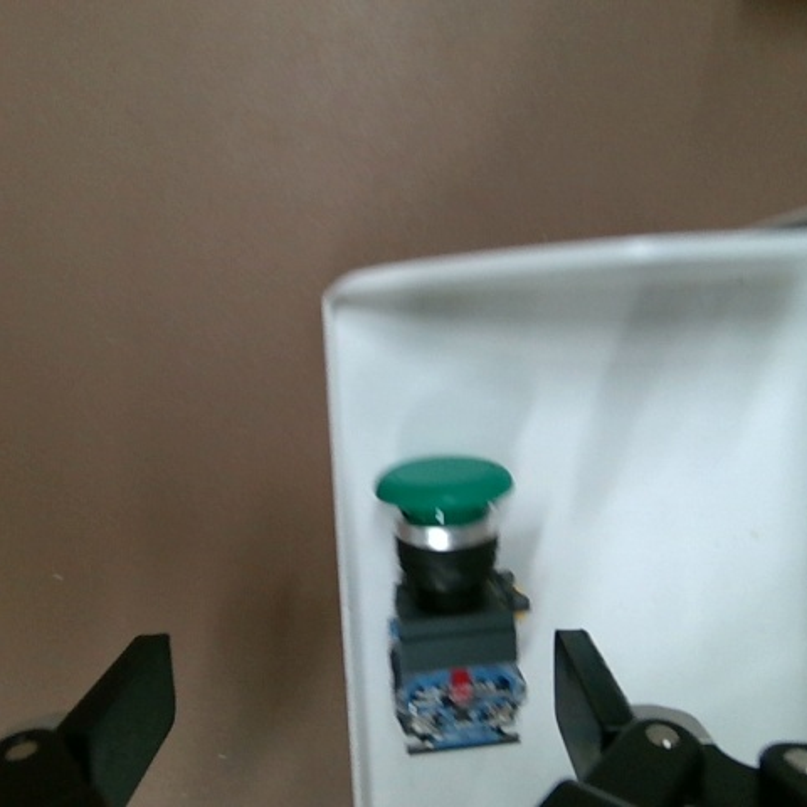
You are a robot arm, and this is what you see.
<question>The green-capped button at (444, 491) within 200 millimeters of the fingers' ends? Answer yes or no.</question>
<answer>yes</answer>
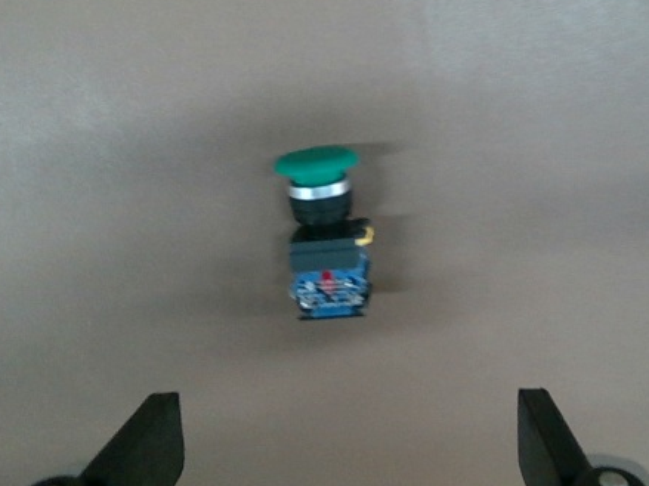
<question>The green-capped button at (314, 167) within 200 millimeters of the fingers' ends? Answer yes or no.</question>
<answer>yes</answer>
